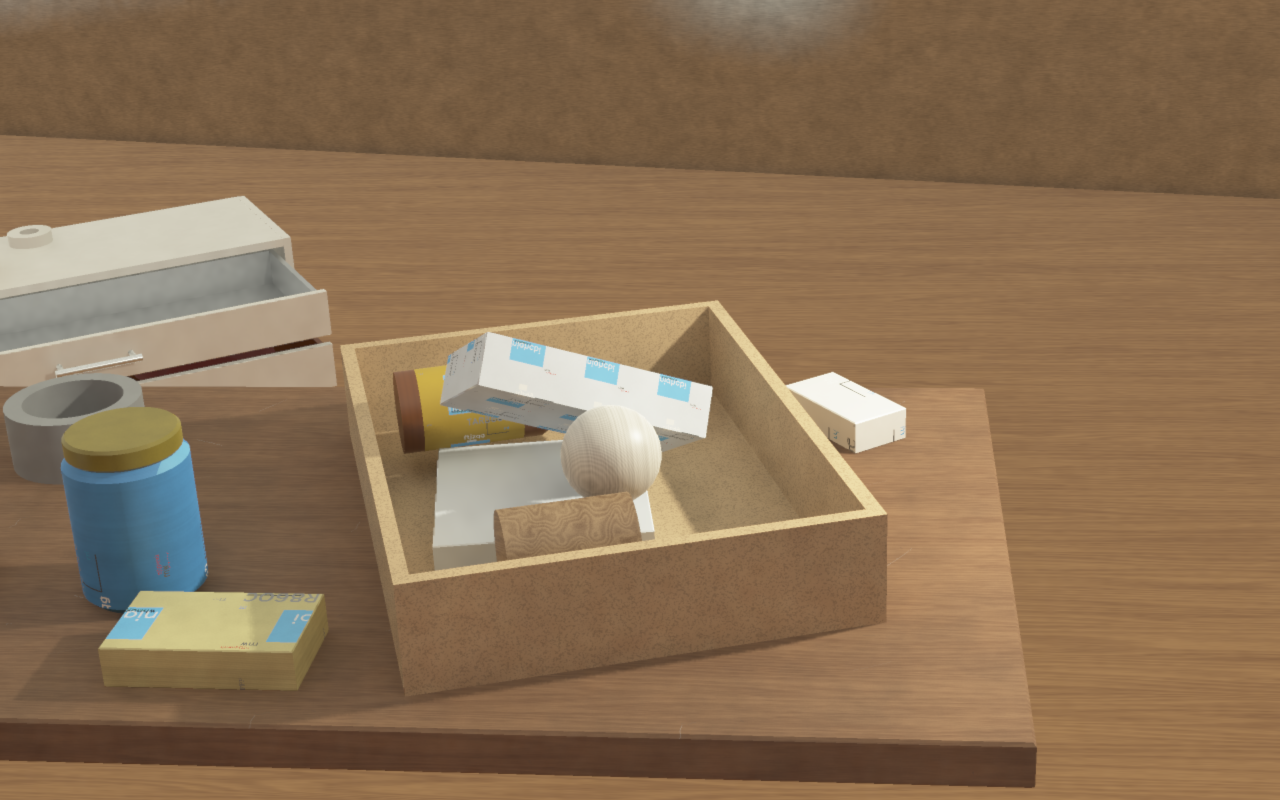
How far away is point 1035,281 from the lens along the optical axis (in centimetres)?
409.1

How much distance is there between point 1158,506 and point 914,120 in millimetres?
1912

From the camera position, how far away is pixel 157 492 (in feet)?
3.920

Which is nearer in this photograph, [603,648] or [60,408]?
[603,648]

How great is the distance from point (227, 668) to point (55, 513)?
31.1 centimetres

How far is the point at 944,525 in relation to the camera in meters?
1.290

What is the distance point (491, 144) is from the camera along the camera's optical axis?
5.170 meters

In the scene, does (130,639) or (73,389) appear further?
(73,389)

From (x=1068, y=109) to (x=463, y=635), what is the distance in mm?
3804

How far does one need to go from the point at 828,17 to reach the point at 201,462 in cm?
353.8

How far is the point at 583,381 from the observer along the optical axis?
1264 mm

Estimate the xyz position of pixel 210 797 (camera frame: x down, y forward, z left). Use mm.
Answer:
(513, 2432, 554)

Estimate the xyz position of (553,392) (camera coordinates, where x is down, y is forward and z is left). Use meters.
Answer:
(-0.005, 1.254, 0.058)

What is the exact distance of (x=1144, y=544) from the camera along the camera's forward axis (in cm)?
295.7

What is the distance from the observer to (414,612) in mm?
1097

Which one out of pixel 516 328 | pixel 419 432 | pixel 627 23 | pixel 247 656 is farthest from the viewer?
pixel 627 23

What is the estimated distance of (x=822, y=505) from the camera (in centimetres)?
124.4
